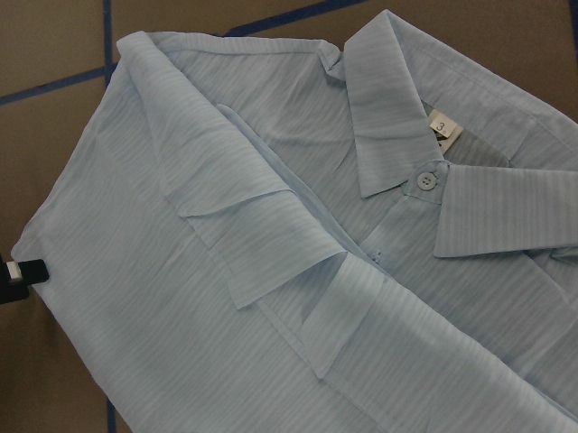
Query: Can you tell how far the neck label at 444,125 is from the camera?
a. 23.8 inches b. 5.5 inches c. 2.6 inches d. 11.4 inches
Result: d.
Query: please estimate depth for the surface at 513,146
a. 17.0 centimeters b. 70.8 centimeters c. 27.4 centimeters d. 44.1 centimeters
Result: c.
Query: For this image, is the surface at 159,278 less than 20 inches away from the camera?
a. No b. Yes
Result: b.
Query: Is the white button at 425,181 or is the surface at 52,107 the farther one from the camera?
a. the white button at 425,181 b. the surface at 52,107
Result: b.
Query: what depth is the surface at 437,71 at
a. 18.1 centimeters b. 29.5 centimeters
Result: b.
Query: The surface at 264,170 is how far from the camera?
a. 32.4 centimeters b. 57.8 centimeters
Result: a.
